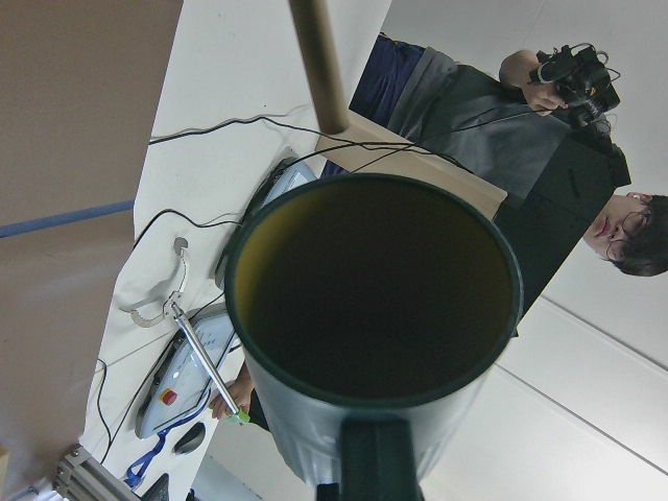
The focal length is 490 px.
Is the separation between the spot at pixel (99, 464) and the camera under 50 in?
Yes.
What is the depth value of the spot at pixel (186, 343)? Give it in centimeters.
The spot at pixel (186, 343) sits about 95.6 cm away.
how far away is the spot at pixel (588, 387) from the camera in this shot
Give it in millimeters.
Roughly 2179 mm from the viewpoint.
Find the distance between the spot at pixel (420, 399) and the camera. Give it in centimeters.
Approximately 10.3 cm.
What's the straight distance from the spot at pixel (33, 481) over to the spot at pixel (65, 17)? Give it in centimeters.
55.6 cm or so.
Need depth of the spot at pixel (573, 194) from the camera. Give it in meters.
Estimated at 0.855 m.
